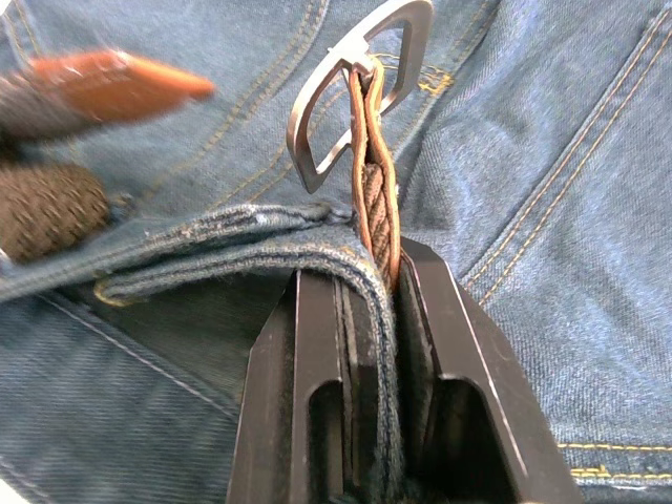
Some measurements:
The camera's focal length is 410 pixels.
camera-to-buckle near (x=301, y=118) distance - 8.8 centimetres
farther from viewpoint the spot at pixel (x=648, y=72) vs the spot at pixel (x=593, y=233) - the spot at pixel (x=648, y=72)
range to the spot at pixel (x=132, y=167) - 14.9 centimetres
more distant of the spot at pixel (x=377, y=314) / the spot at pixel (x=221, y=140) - the spot at pixel (x=221, y=140)
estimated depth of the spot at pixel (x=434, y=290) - 6.7 centimetres
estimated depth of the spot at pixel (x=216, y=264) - 7.8 centimetres
